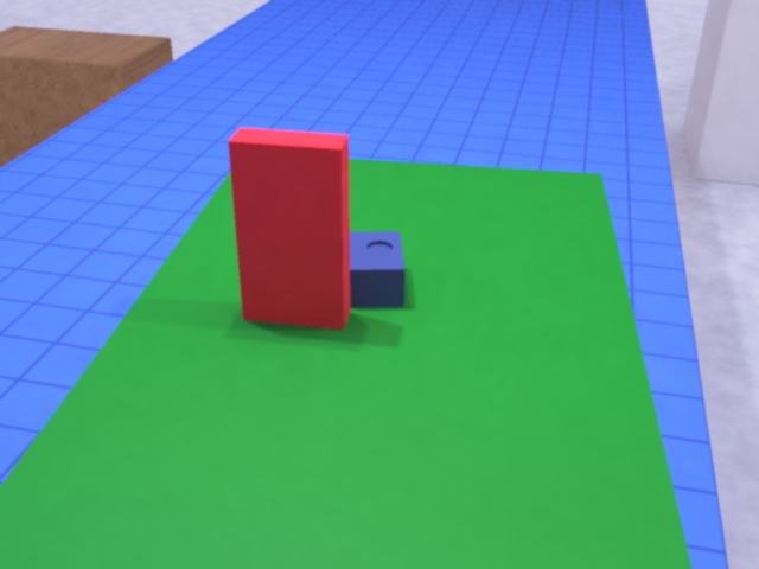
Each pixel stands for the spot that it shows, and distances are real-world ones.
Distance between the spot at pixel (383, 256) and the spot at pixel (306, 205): 4 inches
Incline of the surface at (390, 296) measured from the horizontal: 90 degrees
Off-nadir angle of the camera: 60 degrees
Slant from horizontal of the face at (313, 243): 90 degrees
